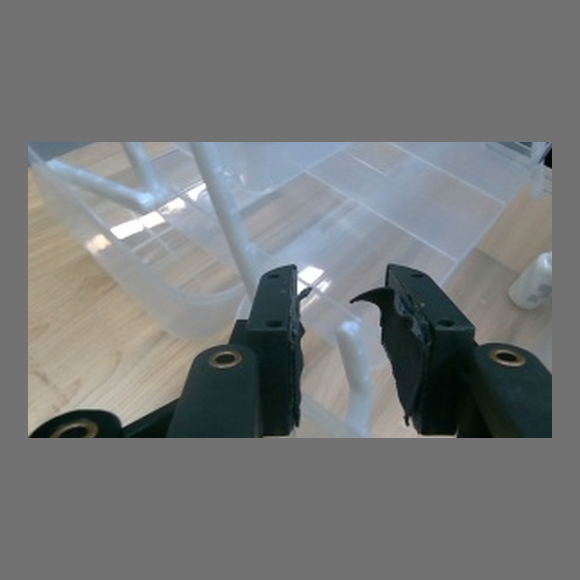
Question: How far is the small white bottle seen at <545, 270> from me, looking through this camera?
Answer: 33.2 cm

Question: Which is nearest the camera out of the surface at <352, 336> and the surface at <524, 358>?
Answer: the surface at <524, 358>

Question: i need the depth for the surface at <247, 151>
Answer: 14.5 cm

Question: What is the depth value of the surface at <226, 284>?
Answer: 35.1 cm

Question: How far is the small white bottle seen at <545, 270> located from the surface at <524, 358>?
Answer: 32.0 cm

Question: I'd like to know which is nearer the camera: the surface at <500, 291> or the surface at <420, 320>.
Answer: the surface at <420, 320>

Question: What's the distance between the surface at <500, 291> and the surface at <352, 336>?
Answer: 29.8 cm

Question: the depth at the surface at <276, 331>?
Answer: 8.1 cm

